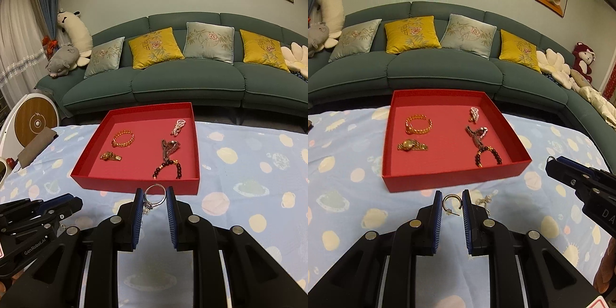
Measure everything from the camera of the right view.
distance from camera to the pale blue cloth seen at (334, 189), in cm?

17.3 cm.

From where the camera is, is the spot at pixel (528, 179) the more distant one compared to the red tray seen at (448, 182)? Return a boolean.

True

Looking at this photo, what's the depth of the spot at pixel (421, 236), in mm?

66 mm.

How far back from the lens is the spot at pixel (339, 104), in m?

0.835 m.

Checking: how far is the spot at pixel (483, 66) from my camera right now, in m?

0.807 m.

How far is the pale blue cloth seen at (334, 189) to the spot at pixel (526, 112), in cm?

144.6 cm.

